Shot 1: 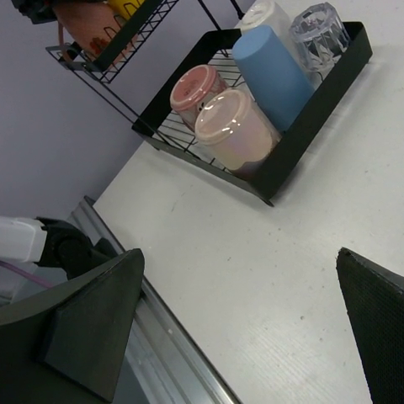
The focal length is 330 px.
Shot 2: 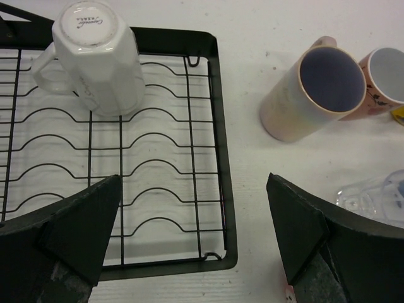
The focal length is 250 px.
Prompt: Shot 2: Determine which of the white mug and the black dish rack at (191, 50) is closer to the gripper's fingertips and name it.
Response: The white mug

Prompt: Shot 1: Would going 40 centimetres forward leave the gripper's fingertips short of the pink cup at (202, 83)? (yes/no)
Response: No

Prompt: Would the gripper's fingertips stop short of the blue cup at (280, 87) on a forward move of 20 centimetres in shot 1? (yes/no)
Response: Yes

